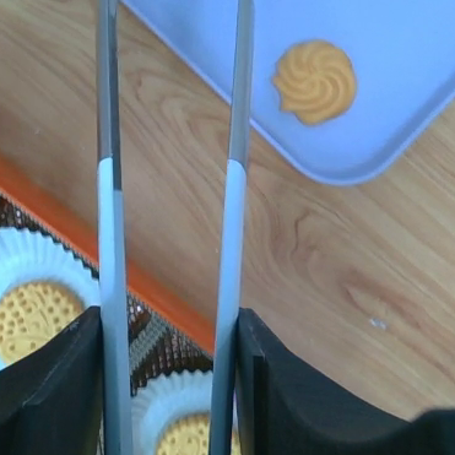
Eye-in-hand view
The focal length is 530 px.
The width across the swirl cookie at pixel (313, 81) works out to 39 millimeters.
